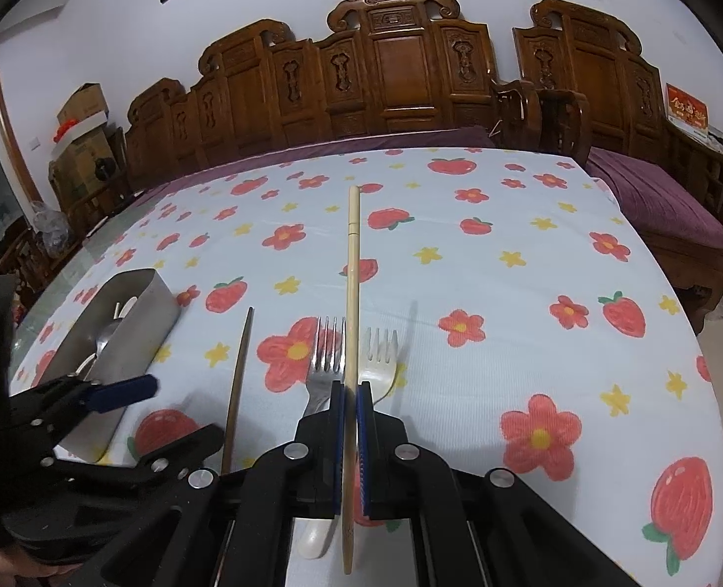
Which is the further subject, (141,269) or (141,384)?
(141,269)

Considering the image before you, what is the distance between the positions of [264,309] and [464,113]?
3.586 feet

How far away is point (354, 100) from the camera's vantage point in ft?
3.45

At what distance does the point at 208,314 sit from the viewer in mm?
280

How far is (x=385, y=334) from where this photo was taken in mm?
220

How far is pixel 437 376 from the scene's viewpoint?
0.623ft

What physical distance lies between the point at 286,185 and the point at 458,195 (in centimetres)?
29.4

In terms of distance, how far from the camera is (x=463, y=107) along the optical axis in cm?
94.9

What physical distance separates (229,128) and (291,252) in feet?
4.29

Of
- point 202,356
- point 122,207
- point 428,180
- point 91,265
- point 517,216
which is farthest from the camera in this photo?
point 122,207

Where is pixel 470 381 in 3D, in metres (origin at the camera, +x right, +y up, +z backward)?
(0.071, -0.056, -0.183)

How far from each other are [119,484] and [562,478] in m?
0.22

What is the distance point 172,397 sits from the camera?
8.29 inches

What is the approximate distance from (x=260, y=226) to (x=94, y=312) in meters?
0.25

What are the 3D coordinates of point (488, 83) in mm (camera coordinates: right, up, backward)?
(476, 792, -869)

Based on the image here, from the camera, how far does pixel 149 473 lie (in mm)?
90

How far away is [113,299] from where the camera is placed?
0.962 feet

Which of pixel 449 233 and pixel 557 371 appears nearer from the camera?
pixel 557 371

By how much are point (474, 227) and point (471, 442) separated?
0.750 feet

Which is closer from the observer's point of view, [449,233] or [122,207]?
[449,233]

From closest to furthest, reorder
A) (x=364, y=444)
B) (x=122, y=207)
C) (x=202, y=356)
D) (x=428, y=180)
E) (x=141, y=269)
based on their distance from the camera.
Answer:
(x=364, y=444) → (x=202, y=356) → (x=141, y=269) → (x=428, y=180) → (x=122, y=207)

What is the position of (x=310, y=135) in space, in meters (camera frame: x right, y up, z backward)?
(-0.209, 0.679, -1.167)

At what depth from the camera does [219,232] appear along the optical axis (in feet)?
1.38
